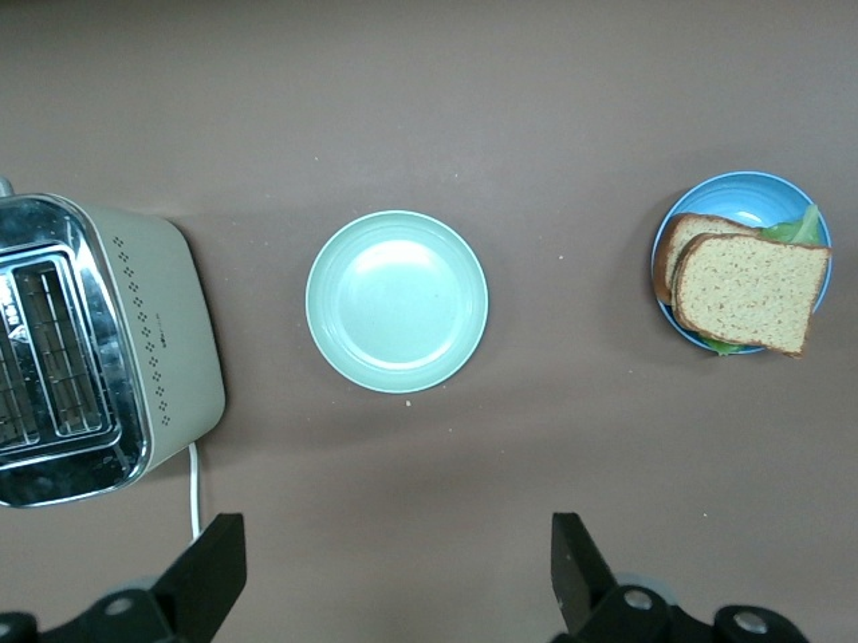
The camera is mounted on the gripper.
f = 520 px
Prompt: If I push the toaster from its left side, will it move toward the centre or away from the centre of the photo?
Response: toward the centre

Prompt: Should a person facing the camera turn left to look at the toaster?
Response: no

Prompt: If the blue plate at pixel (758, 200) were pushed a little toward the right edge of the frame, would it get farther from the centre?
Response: yes

